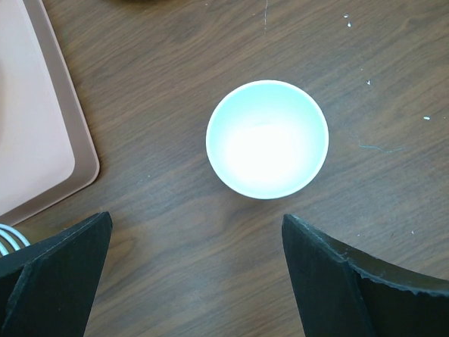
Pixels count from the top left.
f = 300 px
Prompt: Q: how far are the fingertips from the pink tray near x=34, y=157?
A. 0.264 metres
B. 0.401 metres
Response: A.

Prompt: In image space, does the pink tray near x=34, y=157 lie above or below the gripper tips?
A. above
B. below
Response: A.

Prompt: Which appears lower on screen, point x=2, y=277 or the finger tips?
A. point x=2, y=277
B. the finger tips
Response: A.

